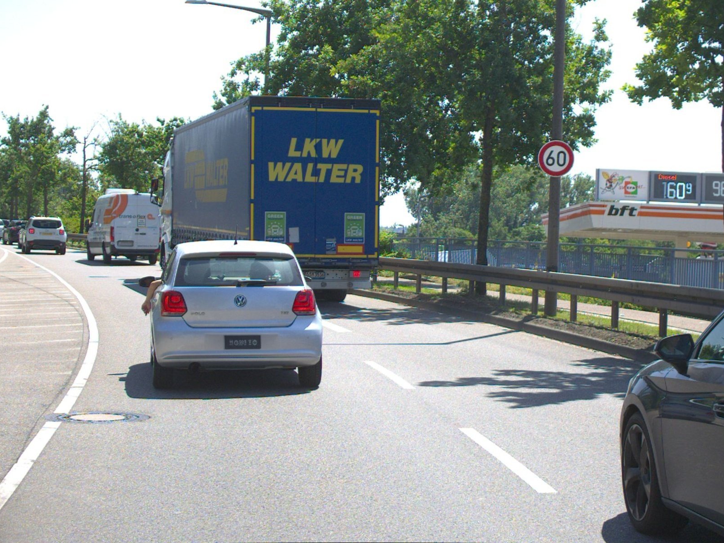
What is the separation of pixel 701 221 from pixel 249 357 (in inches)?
1481

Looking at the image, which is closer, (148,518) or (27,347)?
(148,518)

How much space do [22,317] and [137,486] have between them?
1670 centimetres

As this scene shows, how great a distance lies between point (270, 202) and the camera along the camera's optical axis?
94.8ft

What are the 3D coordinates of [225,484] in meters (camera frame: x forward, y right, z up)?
(9.62, -0.85, -1.31)

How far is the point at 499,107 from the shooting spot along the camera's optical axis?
100ft

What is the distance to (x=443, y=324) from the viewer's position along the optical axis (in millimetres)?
24901

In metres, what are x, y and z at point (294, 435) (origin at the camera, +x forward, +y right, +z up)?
(11.87, -0.51, -1.25)

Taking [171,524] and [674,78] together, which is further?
[674,78]

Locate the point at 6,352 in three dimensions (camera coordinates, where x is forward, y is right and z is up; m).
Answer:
(18.94, -4.35, -0.99)

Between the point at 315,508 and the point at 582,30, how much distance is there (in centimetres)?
2112

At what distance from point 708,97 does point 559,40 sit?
983 centimetres

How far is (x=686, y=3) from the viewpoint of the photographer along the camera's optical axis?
19067mm

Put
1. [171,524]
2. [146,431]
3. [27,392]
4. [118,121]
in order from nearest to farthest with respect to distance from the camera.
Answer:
[171,524] < [146,431] < [27,392] < [118,121]

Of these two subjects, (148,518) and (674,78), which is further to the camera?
(674,78)

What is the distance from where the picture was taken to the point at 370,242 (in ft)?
97.4

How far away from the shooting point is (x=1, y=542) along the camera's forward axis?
7.86 meters

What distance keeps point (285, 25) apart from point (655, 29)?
33.0m

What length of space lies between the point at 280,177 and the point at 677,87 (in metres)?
10.8

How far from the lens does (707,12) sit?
1855 cm

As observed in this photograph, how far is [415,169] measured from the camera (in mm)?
40082

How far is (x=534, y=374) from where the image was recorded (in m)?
16.8

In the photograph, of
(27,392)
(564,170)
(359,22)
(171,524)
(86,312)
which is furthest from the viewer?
(359,22)
